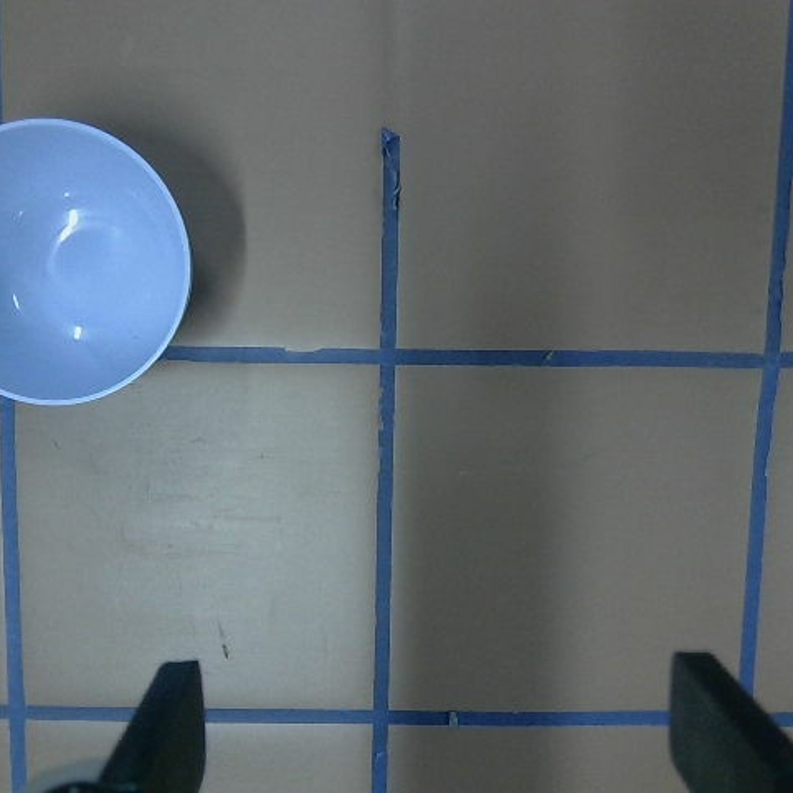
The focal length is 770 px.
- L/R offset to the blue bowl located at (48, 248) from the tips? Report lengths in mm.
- Left: 207 mm.
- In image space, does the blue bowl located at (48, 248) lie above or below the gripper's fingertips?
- Above.
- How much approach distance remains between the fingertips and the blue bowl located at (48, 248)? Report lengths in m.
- 0.309 m.
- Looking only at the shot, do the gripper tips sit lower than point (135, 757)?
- No.
